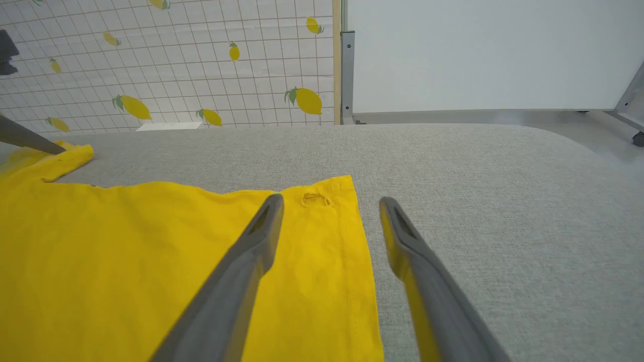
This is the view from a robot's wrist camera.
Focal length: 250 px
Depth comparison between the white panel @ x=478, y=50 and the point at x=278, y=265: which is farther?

the white panel @ x=478, y=50

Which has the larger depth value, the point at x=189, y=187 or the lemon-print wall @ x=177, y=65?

the lemon-print wall @ x=177, y=65

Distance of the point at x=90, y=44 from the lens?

about 70.7 cm

